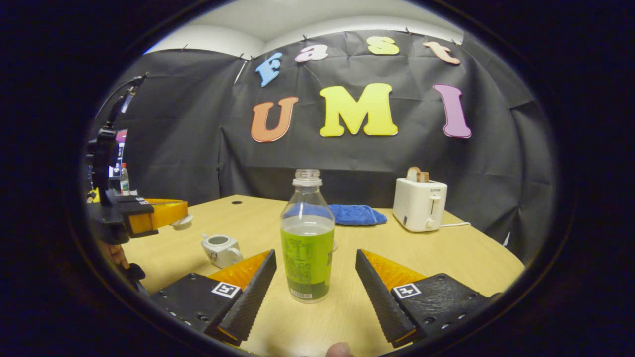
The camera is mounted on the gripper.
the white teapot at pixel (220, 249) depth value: 212mm.
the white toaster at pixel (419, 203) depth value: 382mm.
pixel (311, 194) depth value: 165mm.
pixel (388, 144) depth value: 604mm.
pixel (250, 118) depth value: 892mm.
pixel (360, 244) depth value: 367mm.
